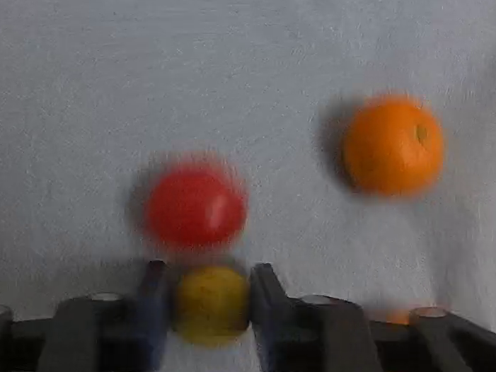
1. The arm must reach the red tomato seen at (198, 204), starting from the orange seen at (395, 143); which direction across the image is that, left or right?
Left
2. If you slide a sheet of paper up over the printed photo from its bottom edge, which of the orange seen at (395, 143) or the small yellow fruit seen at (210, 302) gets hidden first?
The small yellow fruit
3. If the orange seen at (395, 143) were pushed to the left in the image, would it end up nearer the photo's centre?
Yes
